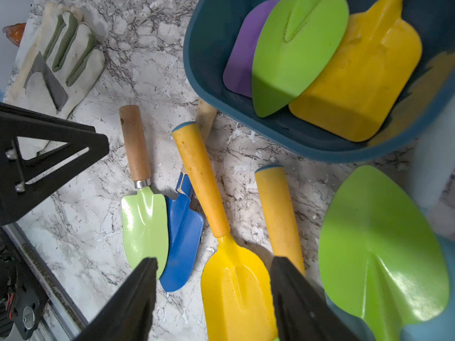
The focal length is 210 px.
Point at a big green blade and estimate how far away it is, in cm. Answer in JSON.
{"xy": [383, 266], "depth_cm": 14.2}
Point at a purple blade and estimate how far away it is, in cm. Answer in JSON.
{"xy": [237, 72], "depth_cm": 20.1}
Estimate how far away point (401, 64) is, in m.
0.15
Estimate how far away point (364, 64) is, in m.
0.16
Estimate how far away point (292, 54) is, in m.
0.17
